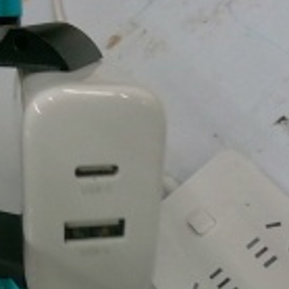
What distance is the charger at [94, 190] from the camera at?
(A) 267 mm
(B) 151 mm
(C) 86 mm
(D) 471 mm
C
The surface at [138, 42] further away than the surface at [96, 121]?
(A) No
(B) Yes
B
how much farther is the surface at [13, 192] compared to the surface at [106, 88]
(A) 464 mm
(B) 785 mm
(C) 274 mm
C
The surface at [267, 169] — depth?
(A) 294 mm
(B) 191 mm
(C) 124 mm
A
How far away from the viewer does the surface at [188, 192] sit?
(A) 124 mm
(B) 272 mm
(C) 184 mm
B
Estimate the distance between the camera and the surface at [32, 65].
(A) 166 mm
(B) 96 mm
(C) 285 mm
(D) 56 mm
B
